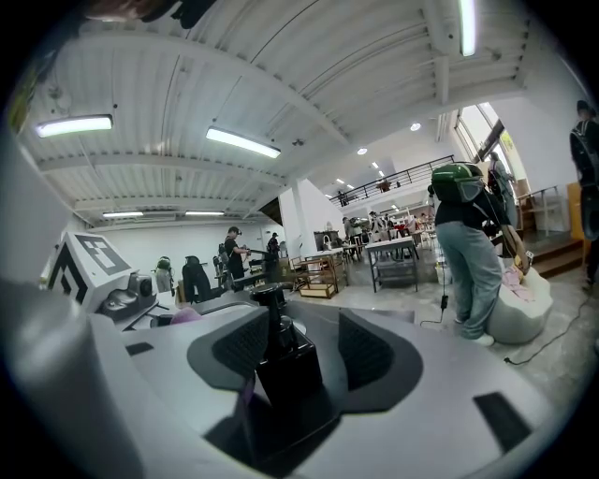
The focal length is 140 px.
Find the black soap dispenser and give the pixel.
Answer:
(283,360)

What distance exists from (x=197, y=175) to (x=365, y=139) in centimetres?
356.8

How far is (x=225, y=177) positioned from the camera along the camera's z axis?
2976 mm

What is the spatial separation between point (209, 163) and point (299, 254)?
324.3 centimetres

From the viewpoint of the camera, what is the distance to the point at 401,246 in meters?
1.82

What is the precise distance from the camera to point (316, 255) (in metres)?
2.89

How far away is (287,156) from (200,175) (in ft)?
6.57

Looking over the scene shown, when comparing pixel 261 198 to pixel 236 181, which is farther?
pixel 261 198

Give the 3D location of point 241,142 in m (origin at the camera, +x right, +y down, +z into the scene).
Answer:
(-0.903, -1.426, 1.727)

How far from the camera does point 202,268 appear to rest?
207.9 cm

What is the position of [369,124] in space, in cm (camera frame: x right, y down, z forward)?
(124.2, -216.7, 207.2)

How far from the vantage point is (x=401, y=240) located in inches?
72.09

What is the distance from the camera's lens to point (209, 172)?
8.588 feet

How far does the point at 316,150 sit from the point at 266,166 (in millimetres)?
1208

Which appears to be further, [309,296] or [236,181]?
[236,181]

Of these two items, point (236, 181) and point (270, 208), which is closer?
point (236, 181)

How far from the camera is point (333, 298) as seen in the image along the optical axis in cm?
228.4

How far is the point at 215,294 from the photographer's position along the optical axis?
89.48 inches
